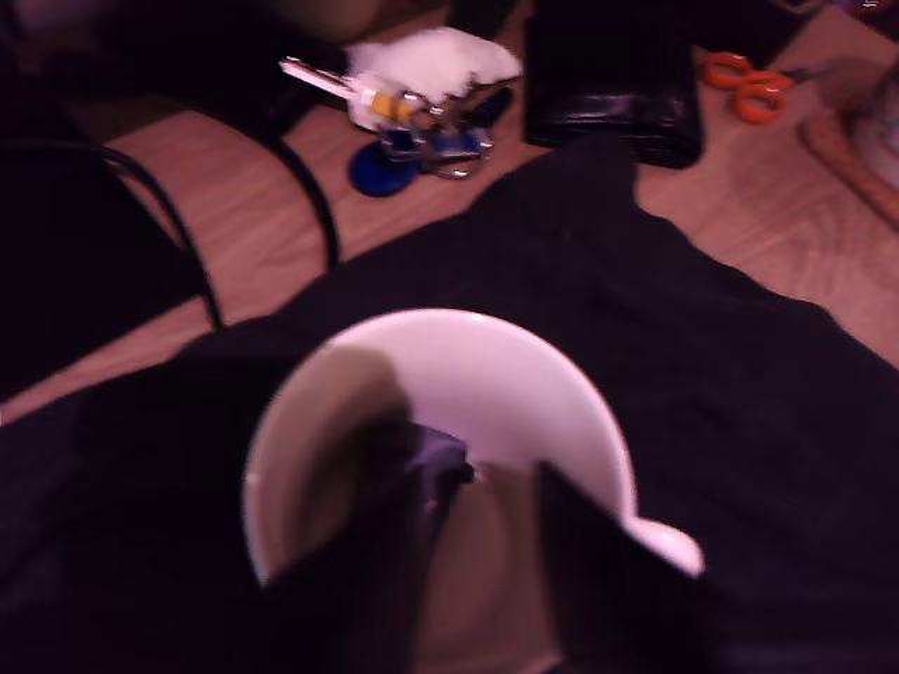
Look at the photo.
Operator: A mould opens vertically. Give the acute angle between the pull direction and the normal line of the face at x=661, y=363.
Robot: 13 deg
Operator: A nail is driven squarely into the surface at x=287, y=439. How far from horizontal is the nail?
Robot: 20 deg
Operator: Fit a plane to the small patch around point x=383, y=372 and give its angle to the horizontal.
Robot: 77 deg
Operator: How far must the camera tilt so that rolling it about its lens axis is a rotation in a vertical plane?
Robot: 58 deg
